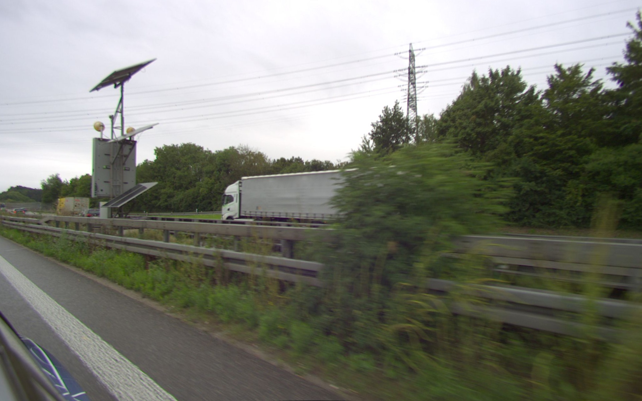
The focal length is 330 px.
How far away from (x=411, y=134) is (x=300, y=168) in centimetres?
2176

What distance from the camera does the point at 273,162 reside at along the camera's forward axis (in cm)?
7244

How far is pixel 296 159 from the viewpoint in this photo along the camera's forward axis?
226ft

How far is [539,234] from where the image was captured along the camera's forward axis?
2.93 meters

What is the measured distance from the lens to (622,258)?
254cm

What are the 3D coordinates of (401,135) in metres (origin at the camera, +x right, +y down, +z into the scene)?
(13.05, -9.50, 50.72)

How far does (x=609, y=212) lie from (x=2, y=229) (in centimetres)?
2622

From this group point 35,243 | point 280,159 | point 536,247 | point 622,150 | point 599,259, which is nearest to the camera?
point 599,259

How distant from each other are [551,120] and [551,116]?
39 cm

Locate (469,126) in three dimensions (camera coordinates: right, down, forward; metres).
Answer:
(12.34, -5.69, 26.88)

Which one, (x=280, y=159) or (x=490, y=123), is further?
(x=280, y=159)

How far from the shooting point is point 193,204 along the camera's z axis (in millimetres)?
76378

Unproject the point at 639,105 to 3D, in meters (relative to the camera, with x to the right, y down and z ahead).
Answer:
(19.70, -5.57, 20.34)

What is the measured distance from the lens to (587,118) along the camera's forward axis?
2433cm

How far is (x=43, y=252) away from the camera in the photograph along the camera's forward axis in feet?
34.4

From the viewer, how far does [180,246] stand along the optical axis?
27.3 feet

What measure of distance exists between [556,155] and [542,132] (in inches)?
74.4

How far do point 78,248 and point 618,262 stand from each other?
1102 cm

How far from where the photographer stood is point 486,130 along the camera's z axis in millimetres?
25959

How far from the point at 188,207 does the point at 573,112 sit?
7297 cm

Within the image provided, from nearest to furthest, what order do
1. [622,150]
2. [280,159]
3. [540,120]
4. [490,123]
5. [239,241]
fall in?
[239,241] < [622,150] < [540,120] < [490,123] < [280,159]

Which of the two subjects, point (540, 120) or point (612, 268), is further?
point (540, 120)
